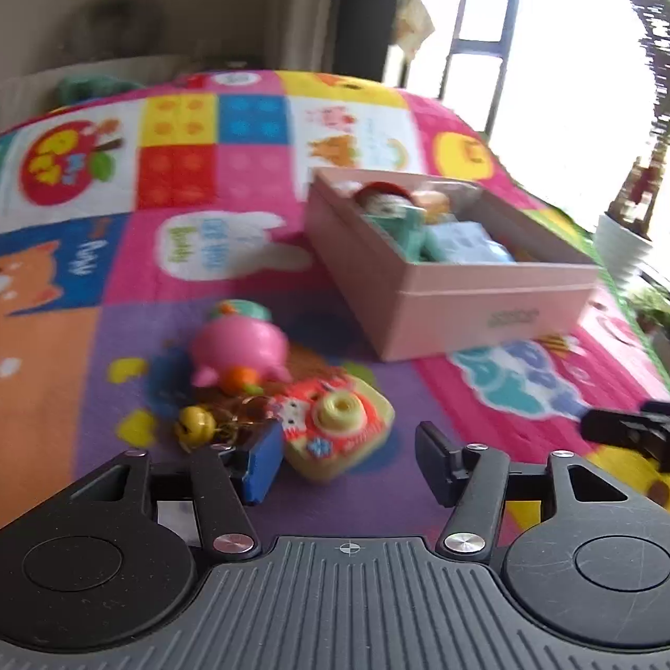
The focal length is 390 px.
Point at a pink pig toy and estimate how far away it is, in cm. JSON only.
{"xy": [237, 351], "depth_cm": 18.5}
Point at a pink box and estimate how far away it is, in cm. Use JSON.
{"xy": [412, 309], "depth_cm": 21.7}
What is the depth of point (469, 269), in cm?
21.6
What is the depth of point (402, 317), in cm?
21.9
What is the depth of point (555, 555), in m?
0.052
